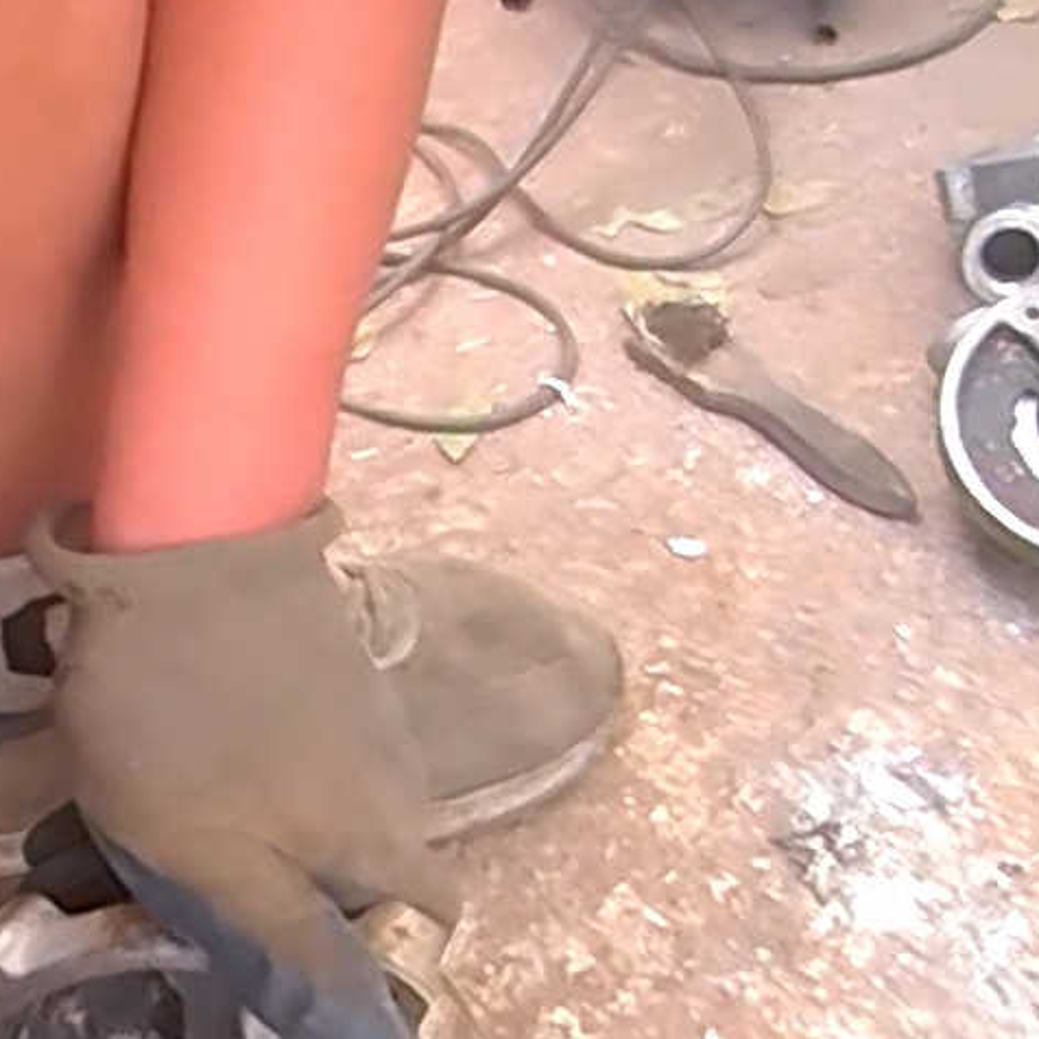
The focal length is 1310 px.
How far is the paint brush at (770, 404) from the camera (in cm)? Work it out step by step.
Edge pixels: (626, 313), (919, 510)
Actual size parallel to the image plane ~ 18.2 cm
Apparent size = sqrt((919 - 626)**2 + (510 - 313)**2) = 353 px
Depth = focal length * actual size / apparent size = 1310 * 18.2 / 353 = 67.5 cm
